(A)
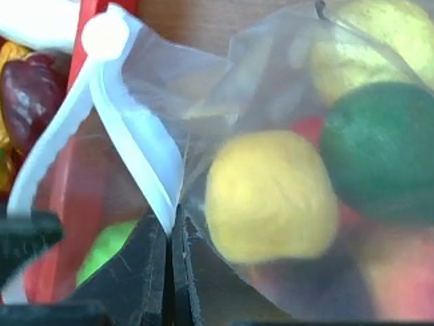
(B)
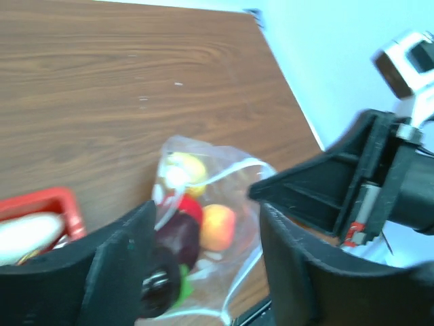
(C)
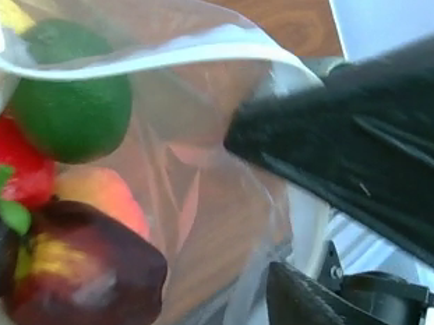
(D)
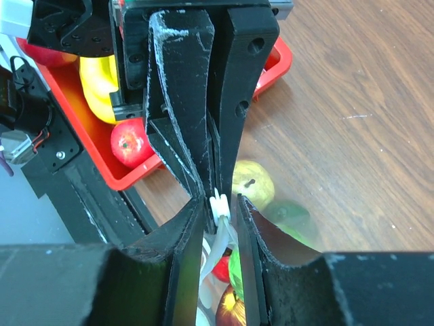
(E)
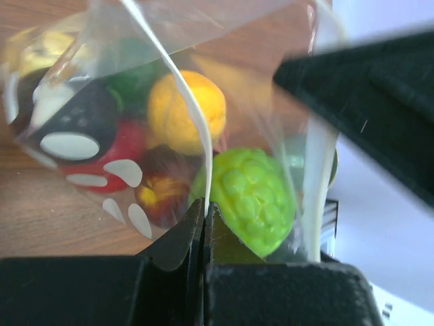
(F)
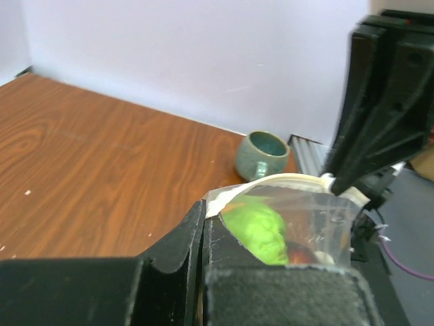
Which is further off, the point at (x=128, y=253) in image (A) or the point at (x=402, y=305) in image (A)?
The point at (x=402, y=305) in image (A).

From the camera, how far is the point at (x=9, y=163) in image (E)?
0.241 metres.

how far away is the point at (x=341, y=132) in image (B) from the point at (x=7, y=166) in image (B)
0.761 metres.

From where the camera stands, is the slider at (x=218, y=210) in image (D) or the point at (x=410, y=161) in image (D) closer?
The slider at (x=218, y=210) in image (D).

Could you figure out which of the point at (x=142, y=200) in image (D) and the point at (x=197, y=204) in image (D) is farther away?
The point at (x=142, y=200) in image (D).

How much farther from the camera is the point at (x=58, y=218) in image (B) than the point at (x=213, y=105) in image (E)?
0.167 metres.

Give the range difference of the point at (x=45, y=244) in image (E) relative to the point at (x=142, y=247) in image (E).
-0.070 metres.

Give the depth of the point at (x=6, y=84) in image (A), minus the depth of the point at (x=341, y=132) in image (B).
-0.388 metres.

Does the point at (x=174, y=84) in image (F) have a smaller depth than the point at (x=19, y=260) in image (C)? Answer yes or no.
No.

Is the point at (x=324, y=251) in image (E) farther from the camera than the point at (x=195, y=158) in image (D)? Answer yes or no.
Yes.

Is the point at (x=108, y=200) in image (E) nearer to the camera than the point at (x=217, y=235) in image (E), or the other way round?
The point at (x=217, y=235) in image (E).

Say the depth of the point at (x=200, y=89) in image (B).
0.611 metres.

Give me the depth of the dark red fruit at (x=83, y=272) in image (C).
0.244 metres.

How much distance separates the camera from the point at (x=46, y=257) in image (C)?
0.242 metres.

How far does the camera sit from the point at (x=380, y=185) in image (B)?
0.186 metres.

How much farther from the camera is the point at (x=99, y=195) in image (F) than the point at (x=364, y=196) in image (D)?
0.057 metres.

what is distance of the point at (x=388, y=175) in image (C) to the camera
0.149 metres.

